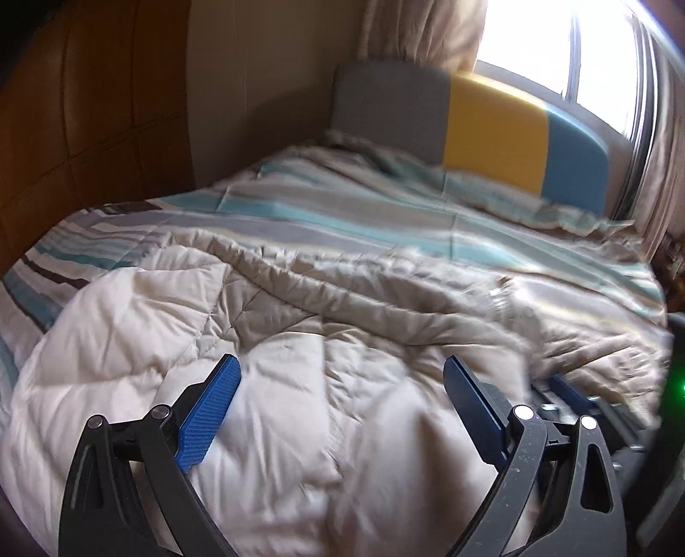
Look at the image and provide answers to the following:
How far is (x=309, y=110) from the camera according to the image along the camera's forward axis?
987mm

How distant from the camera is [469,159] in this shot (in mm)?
702

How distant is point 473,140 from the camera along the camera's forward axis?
26.45 inches

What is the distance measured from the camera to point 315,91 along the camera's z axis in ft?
3.022

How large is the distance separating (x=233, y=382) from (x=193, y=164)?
1.690 m

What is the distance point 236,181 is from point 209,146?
105.9 centimetres

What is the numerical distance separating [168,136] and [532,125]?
1.653 m

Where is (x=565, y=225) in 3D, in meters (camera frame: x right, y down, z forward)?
(0.733, -0.204, 0.629)

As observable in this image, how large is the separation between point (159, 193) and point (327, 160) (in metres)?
1.100

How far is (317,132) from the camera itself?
1.047 metres

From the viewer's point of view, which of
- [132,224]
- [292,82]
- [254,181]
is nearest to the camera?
[132,224]

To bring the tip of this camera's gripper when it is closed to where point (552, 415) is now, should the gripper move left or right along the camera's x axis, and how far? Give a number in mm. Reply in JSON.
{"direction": "right", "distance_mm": 135}

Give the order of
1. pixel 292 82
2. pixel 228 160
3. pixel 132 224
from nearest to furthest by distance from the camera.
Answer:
pixel 132 224, pixel 292 82, pixel 228 160

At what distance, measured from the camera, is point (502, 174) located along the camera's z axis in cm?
69.7

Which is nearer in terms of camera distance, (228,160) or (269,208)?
(269,208)

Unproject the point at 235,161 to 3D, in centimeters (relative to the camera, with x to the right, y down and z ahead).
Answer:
(-59.0, -68.5, 124.1)

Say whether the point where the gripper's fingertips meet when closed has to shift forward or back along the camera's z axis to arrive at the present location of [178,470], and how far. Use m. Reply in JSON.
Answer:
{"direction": "back", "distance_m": 0.088}

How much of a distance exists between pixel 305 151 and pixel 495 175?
0.598m

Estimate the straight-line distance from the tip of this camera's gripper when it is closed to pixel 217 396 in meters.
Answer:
0.065

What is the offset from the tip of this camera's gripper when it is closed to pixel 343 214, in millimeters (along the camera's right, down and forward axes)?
(0, -160, 317)

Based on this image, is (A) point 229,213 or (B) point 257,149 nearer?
(A) point 229,213

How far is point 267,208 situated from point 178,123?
1.253 meters

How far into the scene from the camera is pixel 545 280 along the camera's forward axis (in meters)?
0.301

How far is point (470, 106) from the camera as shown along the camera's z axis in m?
0.625

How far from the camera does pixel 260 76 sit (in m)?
0.902

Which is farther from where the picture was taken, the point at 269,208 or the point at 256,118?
the point at 256,118

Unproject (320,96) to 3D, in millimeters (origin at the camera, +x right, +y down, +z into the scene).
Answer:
(-101, -829, 931)
